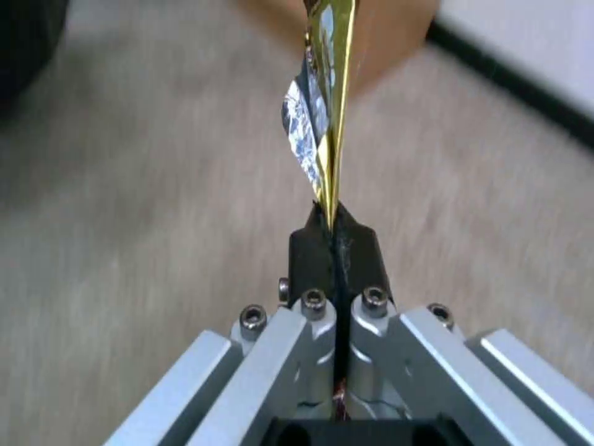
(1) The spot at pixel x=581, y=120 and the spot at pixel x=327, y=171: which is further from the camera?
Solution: spot at pixel x=581, y=120
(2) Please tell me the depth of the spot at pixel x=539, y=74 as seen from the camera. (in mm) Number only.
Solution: 545
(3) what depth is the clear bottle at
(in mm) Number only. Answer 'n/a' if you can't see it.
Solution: n/a
